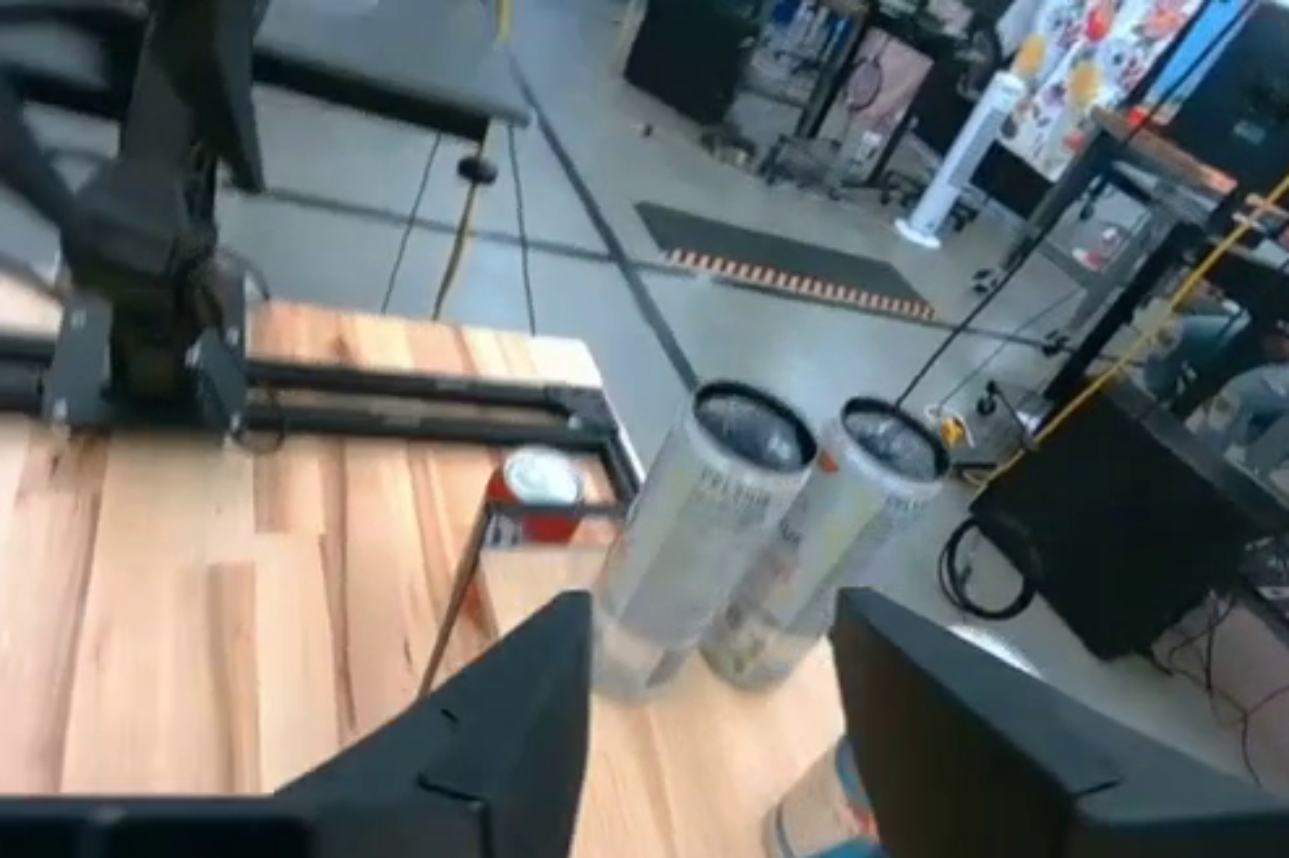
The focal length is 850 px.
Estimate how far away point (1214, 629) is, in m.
2.44
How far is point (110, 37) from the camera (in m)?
0.84
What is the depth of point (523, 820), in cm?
6.8
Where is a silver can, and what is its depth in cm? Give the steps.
Pixel: (739, 447)
Edge pixels: (633, 510), (739, 577)
Span in the image = √((739 − 633)² + (577 − 510)²) = 125 px
True span ≈ 5.1 cm
Depth = focal length × true span / span in the image = 850 × 5.1 / 125 = 34.7 cm
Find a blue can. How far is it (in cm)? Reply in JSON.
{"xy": [825, 851], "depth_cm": 34.1}
